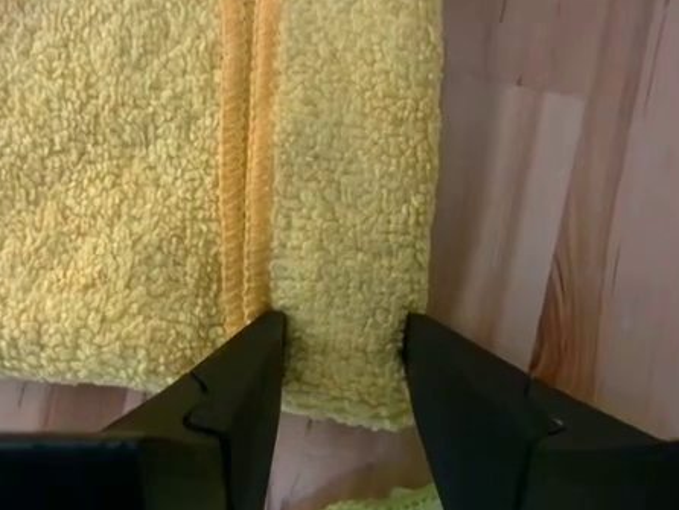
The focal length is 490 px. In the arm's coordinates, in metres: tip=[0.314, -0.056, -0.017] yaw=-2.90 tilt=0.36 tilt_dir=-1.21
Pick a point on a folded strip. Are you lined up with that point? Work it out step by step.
Folded strip: at (341, 303)
Where the gripper would land: (354, 338)
Gap right in the picture ≈ -0.003 m
Gap up in the picture ≈ 0.009 m
Picture right, in the arm's axes = (cos(yaw), sin(yaw)) = (cos(-2.90), sin(-2.90)) = (-0.971, -0.239)
Picture up, in the arm's axes = (-sin(yaw), cos(yaw)) = (0.239, -0.971)
Move = gap right × picture right + gap up × picture up = -0.003 × (-0.971, -0.239) + 0.009 × (0.239, -0.971) = (0.005, -0.008) m
Target = tip + move = (0.314, -0.056) + (0.005, -0.008) = (0.319, -0.064) m
Length of the move = √(0.005² + (-0.008)²) = 0.009 m
Lined up (within 0.02 m)? 0.009 < 0.02, so yes
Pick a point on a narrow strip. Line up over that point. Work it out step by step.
Narrow strip: at (341, 172)
Where the gripper would land: (354, 338)
Gap right in the picture ≈ -0.003 m
Gap up in the picture ≈ 0.036 m
Picture right, in the arm's axes = (cos(yaw), sin(yaw)) = (cos(-2.90), sin(-2.90)) = (-0.971, -0.239)
Picture up, in the arm's axes = (-sin(yaw), cos(yaw)) = (0.239, -0.971)
Move = gap right × picture right + gap up × picture up = -0.003 × (-0.971, -0.239) + 0.036 × (0.239, -0.971) = (0.012, -0.034) m
Target = tip + move = (0.314, -0.056) + (0.012, -0.034) = (0.326, -0.090) m
Length of the move = √(0.012² + (-0.034)²) = 0.036 m
Lined up before the move (within 0.02 m)? 0.036 ≥ 0.02, so no
